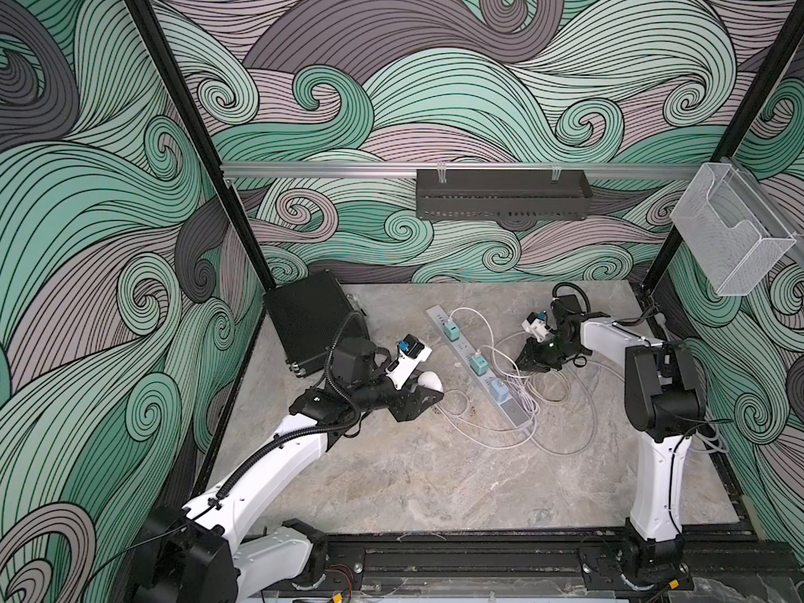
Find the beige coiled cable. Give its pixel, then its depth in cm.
(530, 452), 89.9 cm
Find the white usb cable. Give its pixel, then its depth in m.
(534, 420), 0.919 m
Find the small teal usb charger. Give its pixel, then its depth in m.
(452, 333), 1.035 m
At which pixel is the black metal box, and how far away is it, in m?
(305, 305), 1.108 m
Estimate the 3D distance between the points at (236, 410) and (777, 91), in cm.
137.2
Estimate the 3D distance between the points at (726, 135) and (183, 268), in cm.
124.6
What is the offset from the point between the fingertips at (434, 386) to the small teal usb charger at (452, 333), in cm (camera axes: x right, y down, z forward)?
4.3, -9.6, 24.9
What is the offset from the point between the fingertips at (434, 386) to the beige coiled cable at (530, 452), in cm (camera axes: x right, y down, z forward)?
21.4, 16.9, 11.4
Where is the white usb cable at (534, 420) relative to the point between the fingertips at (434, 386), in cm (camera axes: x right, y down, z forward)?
23.0, 10.1, 13.4
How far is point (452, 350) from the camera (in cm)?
106.2
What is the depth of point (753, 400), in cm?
87.4
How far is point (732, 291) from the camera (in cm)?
82.1
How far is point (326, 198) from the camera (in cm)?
105.3
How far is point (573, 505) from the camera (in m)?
0.827
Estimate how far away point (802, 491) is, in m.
0.754
